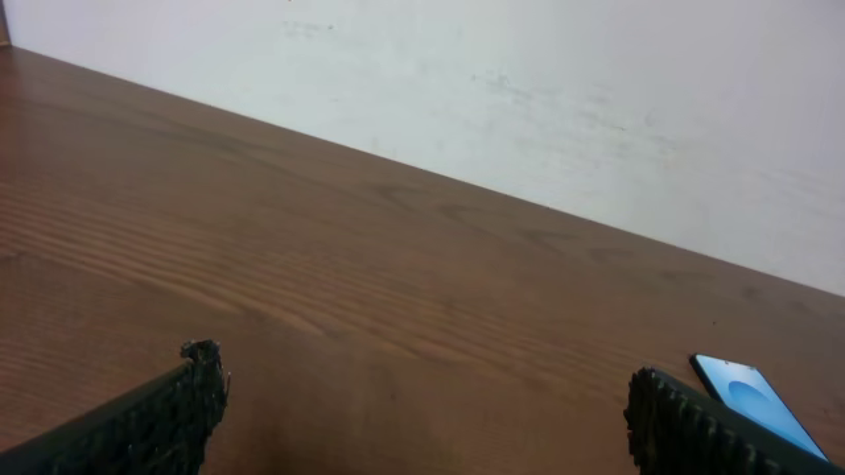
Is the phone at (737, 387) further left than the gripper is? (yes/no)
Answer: no
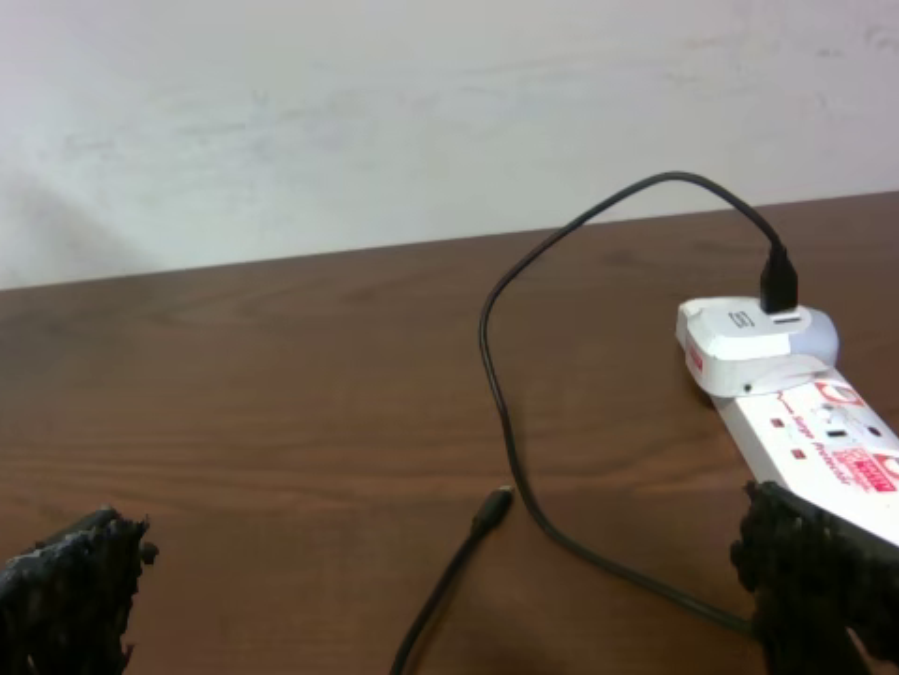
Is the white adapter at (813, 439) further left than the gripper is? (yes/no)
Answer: no
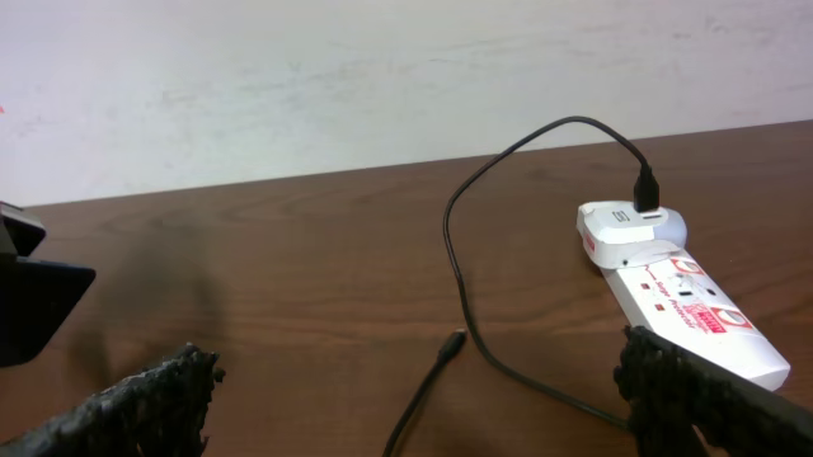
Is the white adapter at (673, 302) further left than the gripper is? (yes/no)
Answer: no
